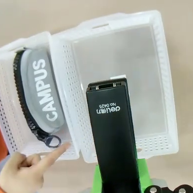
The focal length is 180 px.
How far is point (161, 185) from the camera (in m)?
0.12
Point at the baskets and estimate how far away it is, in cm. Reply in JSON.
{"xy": [156, 144], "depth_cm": 40.8}
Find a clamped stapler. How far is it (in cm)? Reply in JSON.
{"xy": [112, 144], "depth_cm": 12.0}
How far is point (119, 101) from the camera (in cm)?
11.6
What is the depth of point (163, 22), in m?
0.34
